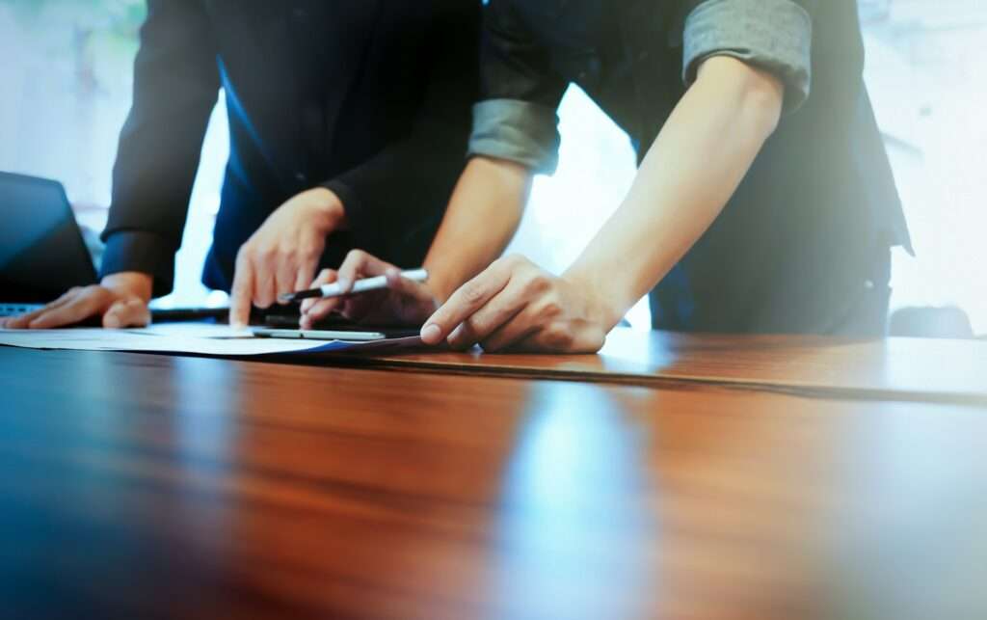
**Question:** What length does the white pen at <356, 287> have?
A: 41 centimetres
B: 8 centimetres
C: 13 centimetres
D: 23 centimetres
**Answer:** C

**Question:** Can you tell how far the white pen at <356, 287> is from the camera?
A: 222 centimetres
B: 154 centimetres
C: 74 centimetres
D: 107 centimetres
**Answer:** C

